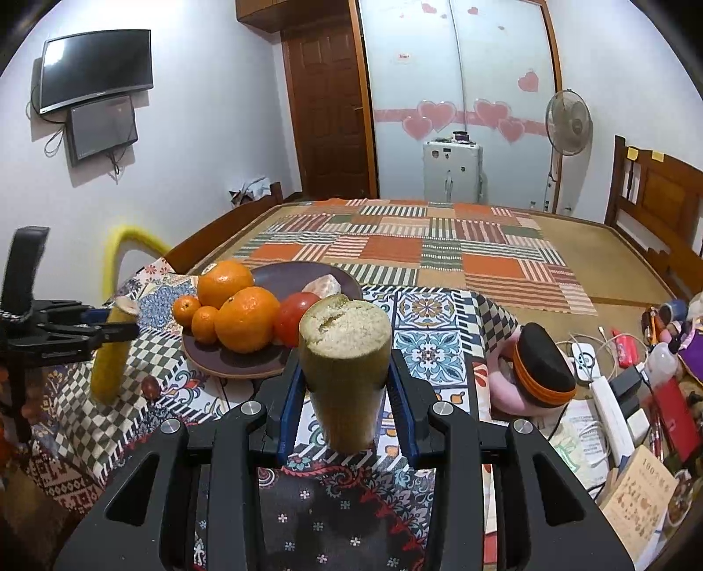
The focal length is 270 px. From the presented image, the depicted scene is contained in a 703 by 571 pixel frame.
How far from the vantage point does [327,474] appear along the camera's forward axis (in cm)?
14.8

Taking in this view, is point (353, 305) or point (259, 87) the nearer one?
point (353, 305)

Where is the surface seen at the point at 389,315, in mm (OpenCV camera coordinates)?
(48, 24, 280)

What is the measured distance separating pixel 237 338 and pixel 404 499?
0.574ft

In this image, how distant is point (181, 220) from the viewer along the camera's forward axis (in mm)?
1441

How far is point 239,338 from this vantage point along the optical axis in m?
0.212

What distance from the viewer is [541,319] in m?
0.487

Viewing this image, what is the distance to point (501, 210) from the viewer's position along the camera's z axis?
1084 millimetres

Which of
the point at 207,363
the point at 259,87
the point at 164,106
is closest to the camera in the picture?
the point at 207,363

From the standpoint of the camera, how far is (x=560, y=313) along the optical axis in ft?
1.614

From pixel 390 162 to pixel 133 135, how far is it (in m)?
1.765

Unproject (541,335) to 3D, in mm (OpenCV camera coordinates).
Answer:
(303, 67, 331)

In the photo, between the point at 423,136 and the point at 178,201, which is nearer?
the point at 178,201

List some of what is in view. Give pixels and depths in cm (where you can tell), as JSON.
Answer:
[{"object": "wall television", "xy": [97, 68]}, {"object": "pink toy", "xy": [508, 396], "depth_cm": 32.1}, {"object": "big bed", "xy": [606, 259]}]

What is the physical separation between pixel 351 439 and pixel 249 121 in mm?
2514

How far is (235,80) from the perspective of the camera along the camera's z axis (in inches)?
63.20

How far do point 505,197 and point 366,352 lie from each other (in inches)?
86.26

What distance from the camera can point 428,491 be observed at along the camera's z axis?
129 mm
